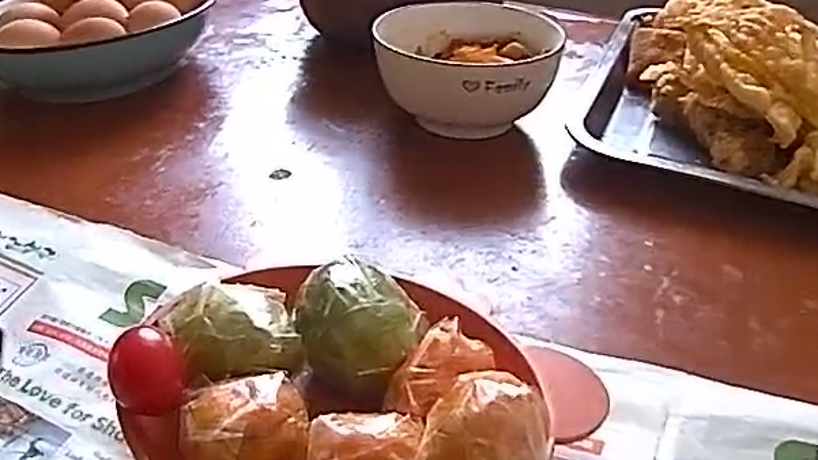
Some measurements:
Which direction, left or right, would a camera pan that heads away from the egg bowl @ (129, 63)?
right
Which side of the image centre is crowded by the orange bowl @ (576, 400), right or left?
right
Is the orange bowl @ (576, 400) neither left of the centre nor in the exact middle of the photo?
yes
